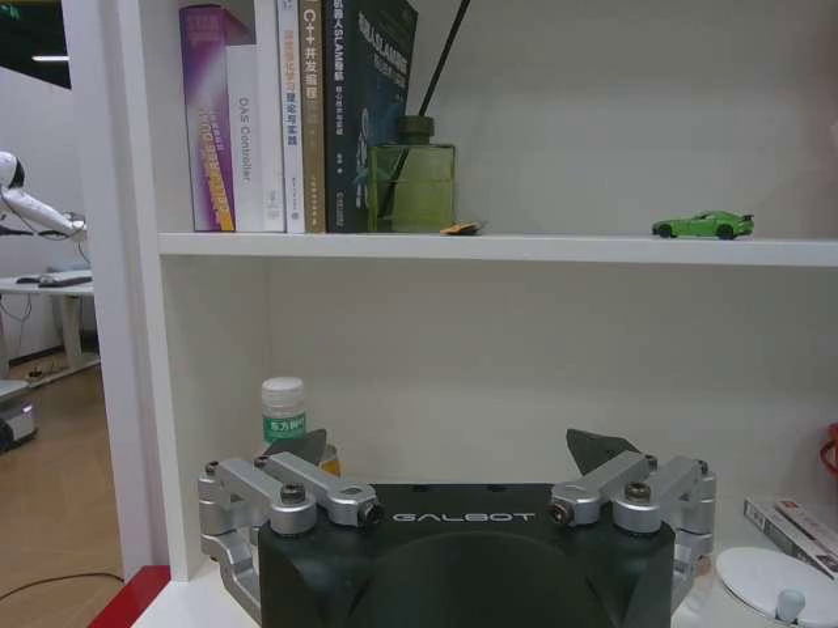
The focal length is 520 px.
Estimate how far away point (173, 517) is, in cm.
49.7
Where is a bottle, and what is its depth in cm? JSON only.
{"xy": [283, 393], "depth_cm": 48.6}
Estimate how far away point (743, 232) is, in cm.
44.7
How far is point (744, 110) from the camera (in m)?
0.595
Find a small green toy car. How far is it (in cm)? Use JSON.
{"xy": [723, 225], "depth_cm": 44.7}
